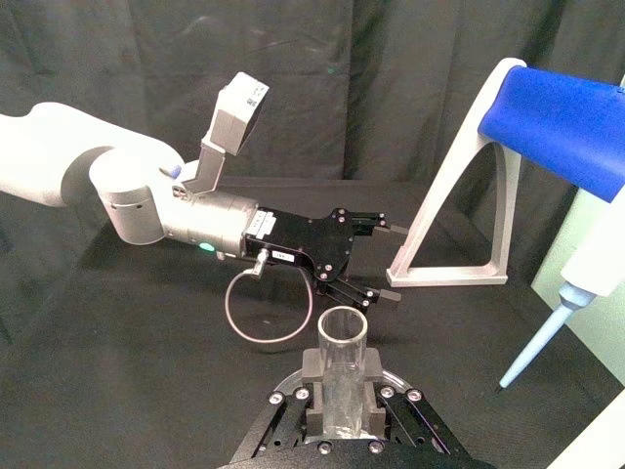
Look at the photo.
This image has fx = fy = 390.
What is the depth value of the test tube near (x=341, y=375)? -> It's about 13.2 centimetres away.
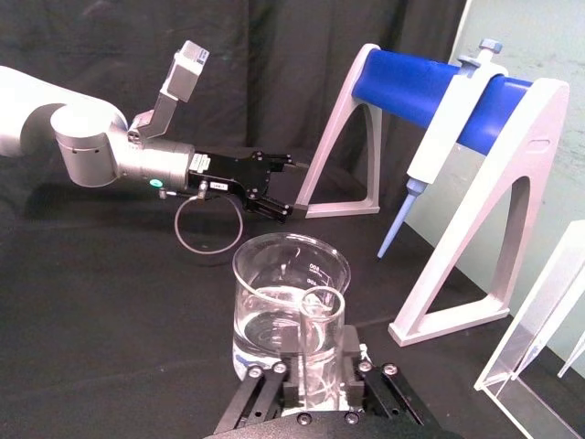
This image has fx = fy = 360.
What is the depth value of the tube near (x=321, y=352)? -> It's about 13.1 centimetres away.
